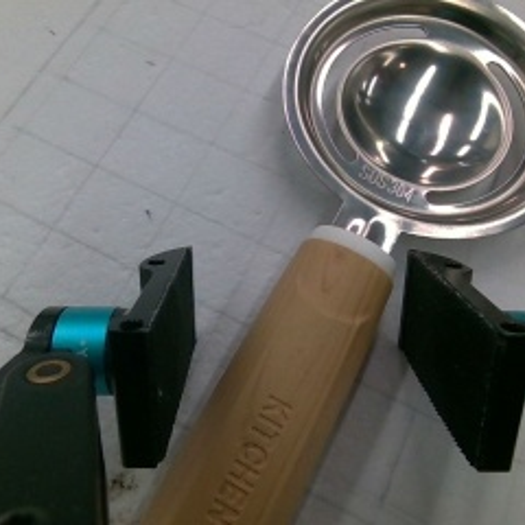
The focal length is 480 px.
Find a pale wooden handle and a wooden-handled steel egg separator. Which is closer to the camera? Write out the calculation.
Pale wooden handle: pixel (239, 475), depth ~ 8.2 cm
Wooden-handled steel egg separator: pixel (429, 97), depth ~ 12.1 cm
Depths: 8.2 < 12.1
Closer: pale wooden handle
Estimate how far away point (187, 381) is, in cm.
10.3
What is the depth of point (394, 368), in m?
0.11
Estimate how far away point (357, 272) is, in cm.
9.6
